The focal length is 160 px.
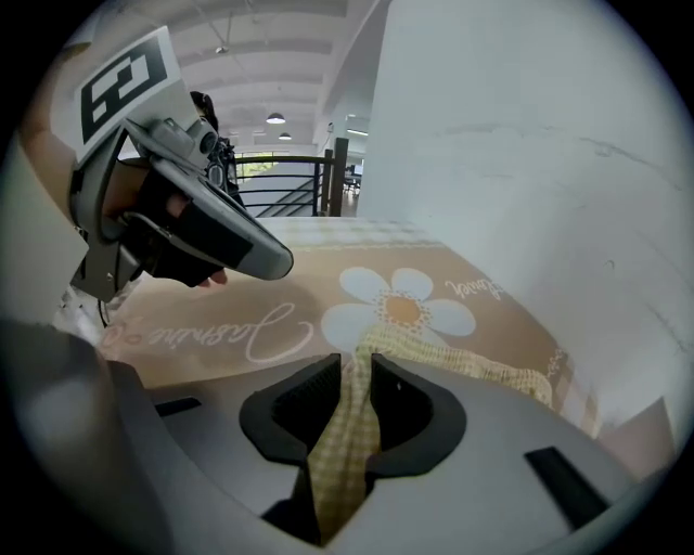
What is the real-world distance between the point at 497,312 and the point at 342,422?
0.776 feet

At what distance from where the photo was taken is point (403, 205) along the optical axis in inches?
20.94

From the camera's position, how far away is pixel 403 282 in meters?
0.222

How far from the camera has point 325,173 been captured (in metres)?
2.232

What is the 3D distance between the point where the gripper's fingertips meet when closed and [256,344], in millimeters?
78

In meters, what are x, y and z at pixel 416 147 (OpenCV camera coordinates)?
(0.201, -0.406, 0.422)

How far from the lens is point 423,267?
26.6 cm

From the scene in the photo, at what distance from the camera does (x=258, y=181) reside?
6.360ft

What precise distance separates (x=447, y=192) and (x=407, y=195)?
179mm

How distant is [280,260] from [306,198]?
2.937m

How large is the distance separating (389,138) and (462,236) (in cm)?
55.1

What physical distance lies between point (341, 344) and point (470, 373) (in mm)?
120

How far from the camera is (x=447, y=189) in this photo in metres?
0.346

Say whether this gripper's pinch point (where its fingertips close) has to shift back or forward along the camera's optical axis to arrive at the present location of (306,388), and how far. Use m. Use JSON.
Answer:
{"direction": "back", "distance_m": 0.037}

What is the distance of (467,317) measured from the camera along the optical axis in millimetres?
176

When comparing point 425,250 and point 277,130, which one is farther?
point 277,130

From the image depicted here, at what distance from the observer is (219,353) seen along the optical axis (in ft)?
0.351

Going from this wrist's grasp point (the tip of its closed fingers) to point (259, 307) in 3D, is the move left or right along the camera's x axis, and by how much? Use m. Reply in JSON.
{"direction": "left", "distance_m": 0.091}

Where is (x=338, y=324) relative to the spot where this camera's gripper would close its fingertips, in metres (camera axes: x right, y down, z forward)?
(-0.007, -0.006, 0.046)

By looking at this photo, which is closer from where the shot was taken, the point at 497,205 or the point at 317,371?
the point at 317,371

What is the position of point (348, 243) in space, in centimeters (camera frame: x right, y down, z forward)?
(-0.9, -6.2, 30.8)

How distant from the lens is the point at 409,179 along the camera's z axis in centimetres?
48.5

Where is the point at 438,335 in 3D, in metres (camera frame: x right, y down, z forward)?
(0.088, 0.061, 0.152)

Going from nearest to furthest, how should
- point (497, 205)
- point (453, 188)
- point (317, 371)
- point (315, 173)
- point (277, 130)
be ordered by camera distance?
point (317, 371), point (497, 205), point (453, 188), point (315, 173), point (277, 130)

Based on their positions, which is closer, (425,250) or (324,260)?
(324,260)

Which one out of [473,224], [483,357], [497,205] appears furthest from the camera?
[473,224]

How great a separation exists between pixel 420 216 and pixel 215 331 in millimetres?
524
